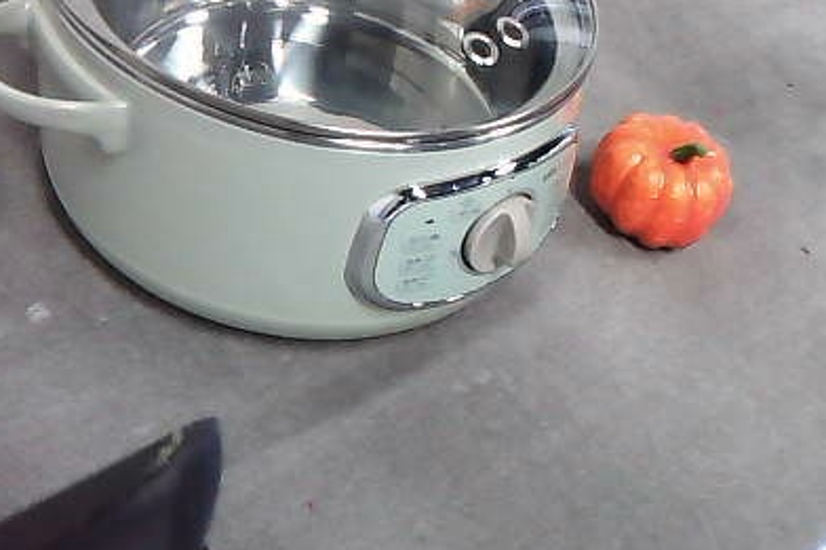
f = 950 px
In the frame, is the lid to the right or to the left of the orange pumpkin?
left

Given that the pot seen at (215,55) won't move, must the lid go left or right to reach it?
left

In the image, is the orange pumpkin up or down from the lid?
down

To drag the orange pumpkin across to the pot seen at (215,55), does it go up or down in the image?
up

